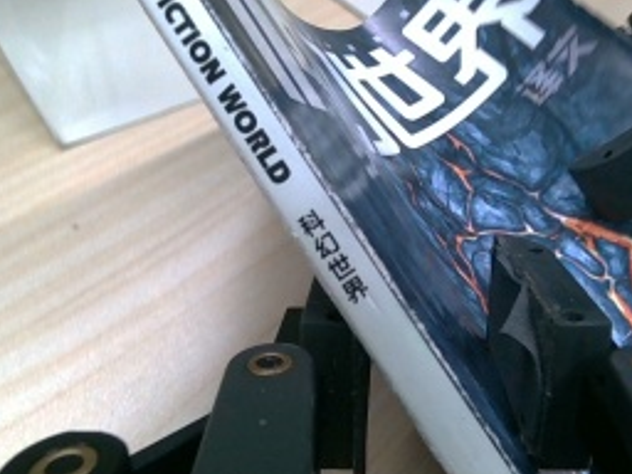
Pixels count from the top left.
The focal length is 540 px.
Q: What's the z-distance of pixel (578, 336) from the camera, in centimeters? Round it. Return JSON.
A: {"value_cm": 7}
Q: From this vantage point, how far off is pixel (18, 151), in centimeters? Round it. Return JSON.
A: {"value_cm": 18}
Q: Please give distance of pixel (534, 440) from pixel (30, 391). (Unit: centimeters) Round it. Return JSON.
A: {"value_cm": 12}
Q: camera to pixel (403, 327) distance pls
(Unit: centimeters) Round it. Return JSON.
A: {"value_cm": 7}
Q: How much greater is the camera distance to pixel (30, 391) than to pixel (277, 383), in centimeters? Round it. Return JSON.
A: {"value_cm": 7}
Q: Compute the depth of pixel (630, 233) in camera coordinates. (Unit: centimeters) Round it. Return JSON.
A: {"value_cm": 16}
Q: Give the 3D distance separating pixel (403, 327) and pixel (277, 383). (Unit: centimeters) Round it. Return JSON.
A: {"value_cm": 2}
